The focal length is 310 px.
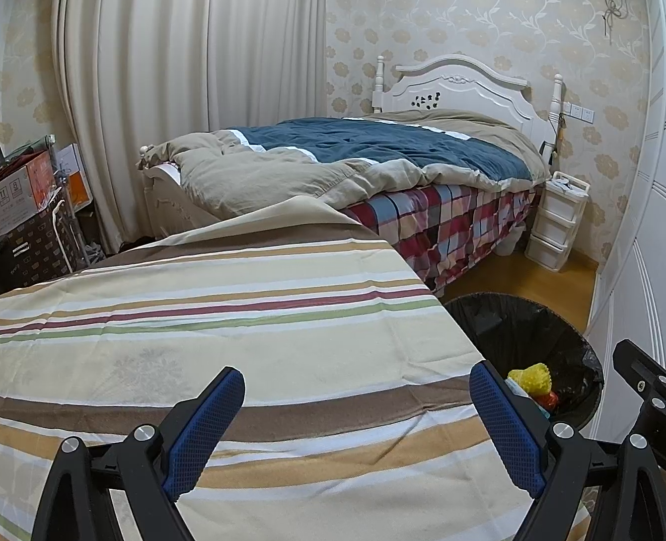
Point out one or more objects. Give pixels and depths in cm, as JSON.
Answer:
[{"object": "yellow ball", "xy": [531, 378], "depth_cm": 34.5}, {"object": "bin", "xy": [526, 330], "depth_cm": 41.8}, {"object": "bed", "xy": [382, 156], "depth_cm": 67.3}]

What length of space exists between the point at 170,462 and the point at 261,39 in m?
2.421

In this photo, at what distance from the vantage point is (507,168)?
1.043 meters

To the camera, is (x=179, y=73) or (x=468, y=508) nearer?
(x=468, y=508)

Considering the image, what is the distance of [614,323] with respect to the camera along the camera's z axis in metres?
0.653

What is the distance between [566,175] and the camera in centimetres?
149.4

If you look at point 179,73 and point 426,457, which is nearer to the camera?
point 426,457

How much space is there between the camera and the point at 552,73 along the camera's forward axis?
1.295 metres

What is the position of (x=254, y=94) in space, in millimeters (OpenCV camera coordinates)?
(-590, -1280, 1908)

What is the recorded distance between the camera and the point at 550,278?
4.840 feet

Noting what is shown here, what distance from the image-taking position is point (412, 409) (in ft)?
0.660

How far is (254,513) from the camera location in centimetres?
13.6

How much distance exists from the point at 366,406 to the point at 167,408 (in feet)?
0.512

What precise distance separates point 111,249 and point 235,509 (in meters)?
1.999

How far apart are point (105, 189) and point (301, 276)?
1815 mm

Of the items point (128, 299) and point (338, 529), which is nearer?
point (338, 529)

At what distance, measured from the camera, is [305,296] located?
31.8 centimetres

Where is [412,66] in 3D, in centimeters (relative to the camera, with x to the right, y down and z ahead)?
(62.6, -171.5, 206.9)
